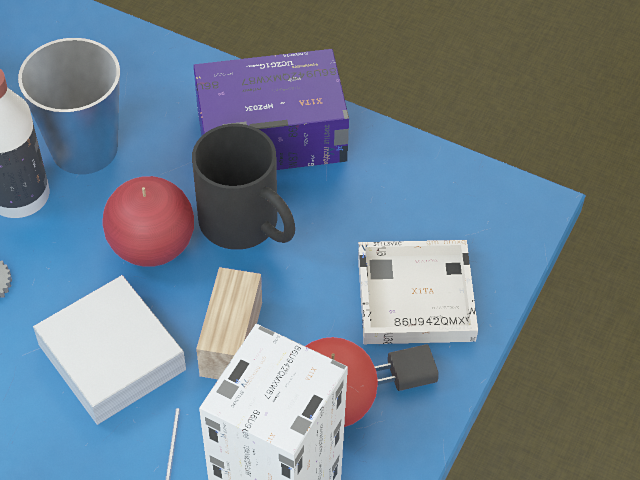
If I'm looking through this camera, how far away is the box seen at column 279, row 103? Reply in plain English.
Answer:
47 in, roughly.
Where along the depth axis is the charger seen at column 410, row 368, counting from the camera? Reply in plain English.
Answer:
It's roughly 43 in from the lens.
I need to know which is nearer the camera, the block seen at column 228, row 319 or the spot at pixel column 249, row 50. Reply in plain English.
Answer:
the block seen at column 228, row 319
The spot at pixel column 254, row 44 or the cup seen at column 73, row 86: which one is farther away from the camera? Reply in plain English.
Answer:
The spot at pixel column 254, row 44 lies farther out.
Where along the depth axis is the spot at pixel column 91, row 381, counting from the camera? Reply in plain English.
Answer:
Close to 42 in.
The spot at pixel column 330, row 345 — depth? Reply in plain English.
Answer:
I'd estimate 41 in.
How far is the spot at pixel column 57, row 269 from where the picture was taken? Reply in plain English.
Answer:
It's about 46 in away.
